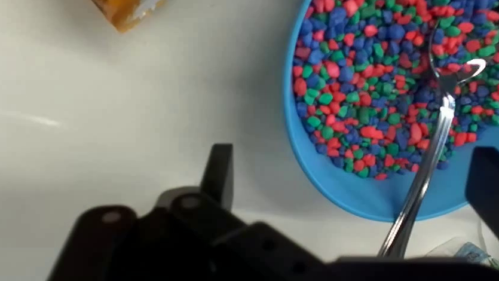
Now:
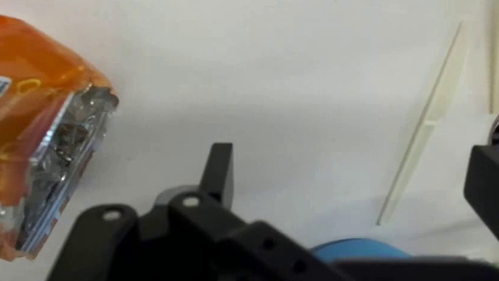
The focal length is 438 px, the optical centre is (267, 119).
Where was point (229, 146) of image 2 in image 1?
moved
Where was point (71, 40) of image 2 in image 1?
out of view
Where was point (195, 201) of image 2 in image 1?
on the gripper
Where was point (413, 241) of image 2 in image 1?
hidden
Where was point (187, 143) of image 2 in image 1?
[273, 15]
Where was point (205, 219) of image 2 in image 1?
on the gripper
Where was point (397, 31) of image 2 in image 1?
out of view
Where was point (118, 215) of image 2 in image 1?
on the gripper
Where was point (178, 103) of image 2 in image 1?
out of view
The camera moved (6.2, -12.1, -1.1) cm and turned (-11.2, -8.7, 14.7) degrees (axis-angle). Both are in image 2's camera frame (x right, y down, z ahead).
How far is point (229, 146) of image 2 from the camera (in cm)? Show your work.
Match in image 1: it moved, so can't triangulate
Estimated depth ≈ 15.3 cm
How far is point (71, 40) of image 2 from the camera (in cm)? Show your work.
Match in image 1: out of view, so can't triangulate
Estimated depth ≈ 19.6 cm
